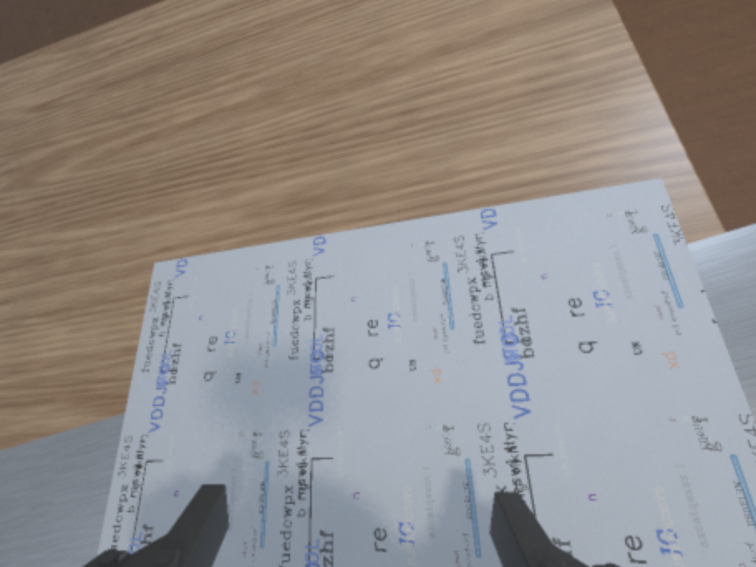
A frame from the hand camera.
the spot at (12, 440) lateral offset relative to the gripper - left 0.22 m
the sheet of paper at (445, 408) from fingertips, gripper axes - right 0.04 m, up 0.01 m and forward 0.05 m
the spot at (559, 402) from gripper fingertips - 0.10 m
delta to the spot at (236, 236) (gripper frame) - left 0.08 m, up 0.08 m and forward 0.14 m
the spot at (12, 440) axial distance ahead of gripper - 0.10 m
